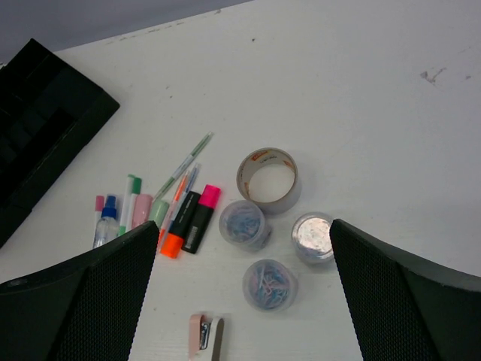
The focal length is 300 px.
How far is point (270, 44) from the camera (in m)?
0.54
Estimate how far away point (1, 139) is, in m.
0.65
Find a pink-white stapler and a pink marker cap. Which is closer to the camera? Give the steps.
Pink-white stapler: pixel (206, 331), depth ≈ 37.5 cm
Pink marker cap: pixel (209, 198), depth ≈ 44.6 cm
Comparison: 37.5 < 44.6
Answer: pink-white stapler
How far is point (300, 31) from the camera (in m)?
0.53
